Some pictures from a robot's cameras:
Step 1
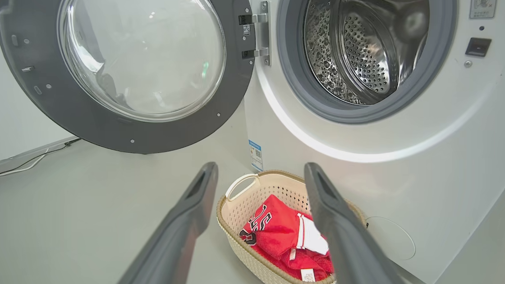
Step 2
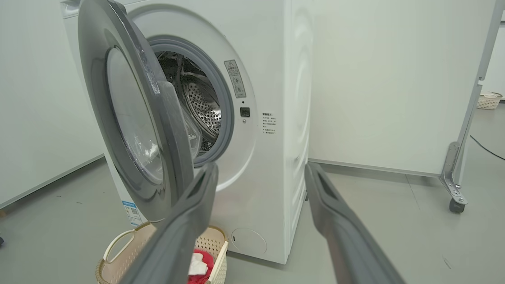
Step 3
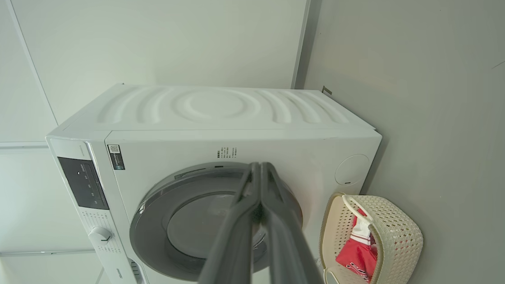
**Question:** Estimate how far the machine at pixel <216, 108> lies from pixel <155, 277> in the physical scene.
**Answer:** around 60.1 centimeters

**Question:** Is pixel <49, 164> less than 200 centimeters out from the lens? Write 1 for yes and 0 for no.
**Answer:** 1

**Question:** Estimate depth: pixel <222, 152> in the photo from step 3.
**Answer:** around 50.9 centimeters

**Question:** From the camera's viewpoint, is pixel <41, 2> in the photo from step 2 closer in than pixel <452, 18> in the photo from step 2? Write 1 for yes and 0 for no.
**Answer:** 0

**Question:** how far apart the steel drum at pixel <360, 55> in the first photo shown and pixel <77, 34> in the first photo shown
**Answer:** around 63.5 centimeters

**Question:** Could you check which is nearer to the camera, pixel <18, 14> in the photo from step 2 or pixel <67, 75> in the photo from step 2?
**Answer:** pixel <18, 14> in the photo from step 2

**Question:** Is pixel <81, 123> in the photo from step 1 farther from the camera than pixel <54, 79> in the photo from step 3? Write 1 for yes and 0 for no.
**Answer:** 0

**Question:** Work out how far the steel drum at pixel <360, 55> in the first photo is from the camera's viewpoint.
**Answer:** around 62.9 centimeters

